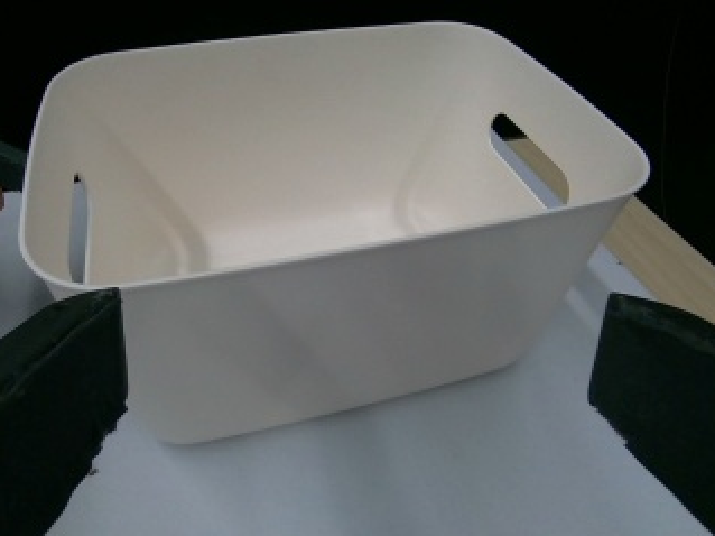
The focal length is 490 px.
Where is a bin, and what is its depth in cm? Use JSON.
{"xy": [305, 202], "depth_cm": 38.7}
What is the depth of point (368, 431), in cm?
28.0
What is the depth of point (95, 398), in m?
0.07
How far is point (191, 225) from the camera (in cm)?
36.4
